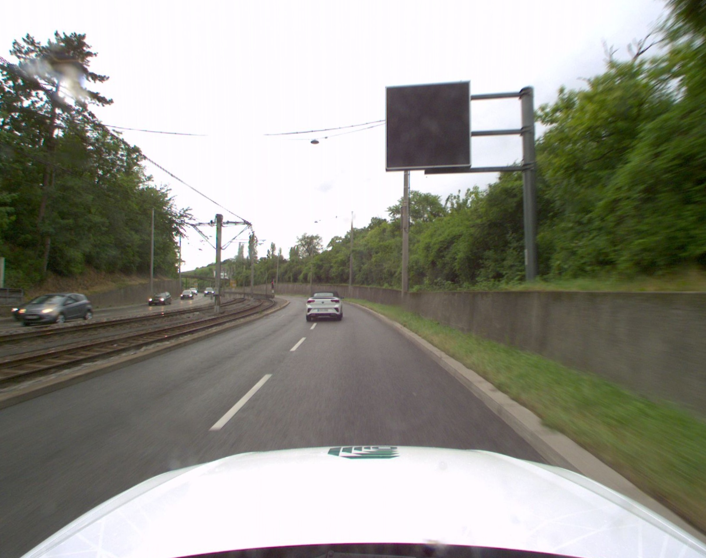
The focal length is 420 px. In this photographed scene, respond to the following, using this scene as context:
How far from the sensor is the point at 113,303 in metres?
39.2

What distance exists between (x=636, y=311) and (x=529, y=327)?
9.83 feet

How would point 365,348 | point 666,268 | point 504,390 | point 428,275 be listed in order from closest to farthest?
point 504,390 → point 666,268 → point 365,348 → point 428,275

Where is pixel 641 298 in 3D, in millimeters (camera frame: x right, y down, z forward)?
(3355, 222, 4876)

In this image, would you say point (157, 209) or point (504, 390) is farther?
point (157, 209)

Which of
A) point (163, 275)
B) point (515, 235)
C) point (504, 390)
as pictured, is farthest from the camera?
point (163, 275)

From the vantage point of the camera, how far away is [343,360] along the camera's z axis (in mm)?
9009

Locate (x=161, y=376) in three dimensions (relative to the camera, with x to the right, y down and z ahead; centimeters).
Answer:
(-346, 174, 771)

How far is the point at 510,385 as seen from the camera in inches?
219

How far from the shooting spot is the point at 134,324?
1887 cm

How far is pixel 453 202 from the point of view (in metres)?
40.4

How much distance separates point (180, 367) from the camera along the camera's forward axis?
8.48 m

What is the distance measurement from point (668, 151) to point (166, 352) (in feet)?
36.5

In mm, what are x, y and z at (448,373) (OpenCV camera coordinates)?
(1673, 1632, 7329)

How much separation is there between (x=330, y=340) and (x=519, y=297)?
5.97m

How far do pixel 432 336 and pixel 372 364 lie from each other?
350 centimetres

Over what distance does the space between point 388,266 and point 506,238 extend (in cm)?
2273

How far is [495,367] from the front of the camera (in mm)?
6536

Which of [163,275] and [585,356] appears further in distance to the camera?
[163,275]

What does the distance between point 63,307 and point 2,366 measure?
42.1ft

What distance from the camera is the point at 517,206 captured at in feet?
50.6

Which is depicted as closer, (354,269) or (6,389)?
(6,389)

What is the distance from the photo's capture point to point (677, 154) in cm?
667
